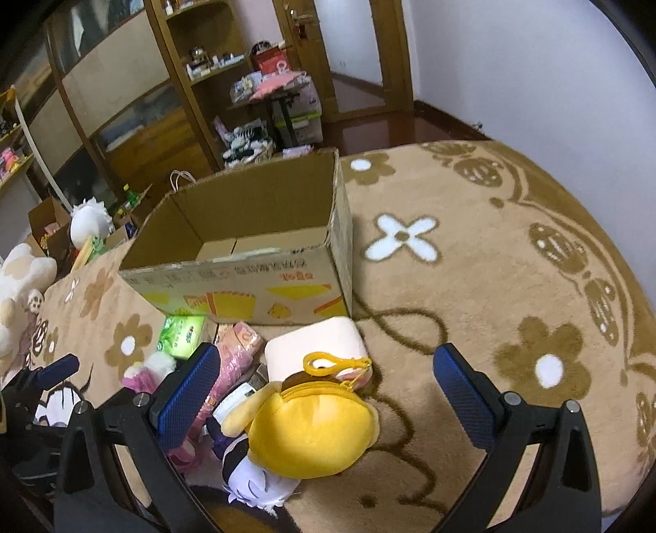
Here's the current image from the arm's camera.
Roughly how far is the point at (510,362) from the point at (211,134) in the actual scene, in inches? Reply in plain English.
About 57.2 inches.
Is it the point at (252,196) or the point at (139,219) that's closer to the camera? Reply in plain English.
Pretty sure it's the point at (252,196).
Please verify whether the lens is less than 100 inches from the point at (211,134). True or false?
true
Guess how far the point at (510,362) is from the lens. Use inches. Reply in plain English.
It's about 7.0 inches away.
please estimate depth for the point at (325,134)
Use inches. Reply in plain English.
It's 64.5 inches away.
Estimate, in the real 3D scene, the distance from the point at (139,219) to the point at (252,196). Use inches. Reply in plain English.
roughly 41.2 inches
What distance separates the point at (174,295) from the camera, in inches? Reply in plain English.
Depth: 8.9 inches.
distance camera the point at (204,434)
Use inches. Reply in plain English.
About 7.5 inches from the camera.
